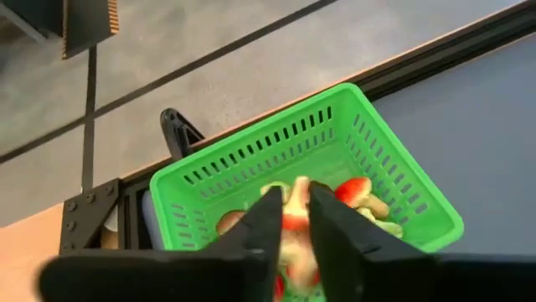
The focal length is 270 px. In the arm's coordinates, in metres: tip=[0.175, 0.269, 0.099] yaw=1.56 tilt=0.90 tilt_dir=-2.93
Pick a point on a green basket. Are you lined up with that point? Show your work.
Green basket: at (328, 141)
Spot straight below the gripper: (322, 247)
Error right in the picture ≈ 0.014 m
Error up in the picture ≈ 0.081 m
Picture right, in the arm's axes = (cos(yaw), sin(yaw)) = (cos(1.56), sin(1.56)) = (0.011, 1.000)
Picture up, in the arm's axes = (-sin(yaw), cos(yaw)) = (-1.000, 0.011)
Move = error right · picture right + error up · picture up = 0.014 · (0.011, 1.000) + 0.081 · (-1.000, 0.011) = (-0.081, 0.015) m
Target = tip + move = (0.175, 0.269) + (-0.081, 0.015) = (0.094, 0.284) m
Distance to move = √((-0.081)² + 0.015²) = 0.082 m
Lined up (within 0.02 m)? 0.082 ≥ 0.02, so no
